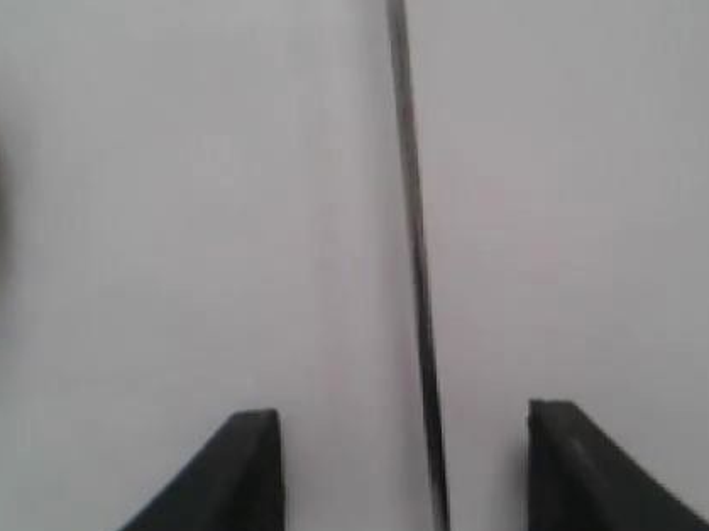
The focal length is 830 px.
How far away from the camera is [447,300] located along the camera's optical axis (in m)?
0.117

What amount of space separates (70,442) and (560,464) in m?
0.068

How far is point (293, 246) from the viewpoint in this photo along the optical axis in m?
0.115

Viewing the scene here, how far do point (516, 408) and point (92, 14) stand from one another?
0.079 metres

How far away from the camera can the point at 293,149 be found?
0.367ft

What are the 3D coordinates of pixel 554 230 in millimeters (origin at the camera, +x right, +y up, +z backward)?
(28, 5, -115)

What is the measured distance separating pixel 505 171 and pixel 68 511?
0.079 m

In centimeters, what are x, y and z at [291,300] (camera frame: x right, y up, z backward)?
(-0.9, -0.5, -11.7)

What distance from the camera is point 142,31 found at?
0.354 feet

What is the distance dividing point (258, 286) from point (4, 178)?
3.6 cm

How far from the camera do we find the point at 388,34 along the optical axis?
4.28 inches

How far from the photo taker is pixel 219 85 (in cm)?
11.0

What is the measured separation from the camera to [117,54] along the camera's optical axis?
0.108 metres

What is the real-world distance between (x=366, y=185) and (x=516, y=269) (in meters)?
0.024

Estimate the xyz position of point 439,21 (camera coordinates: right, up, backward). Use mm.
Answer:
(11, 32, -108)

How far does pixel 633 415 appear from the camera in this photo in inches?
4.81

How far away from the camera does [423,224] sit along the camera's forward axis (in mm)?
115

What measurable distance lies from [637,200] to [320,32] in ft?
0.161
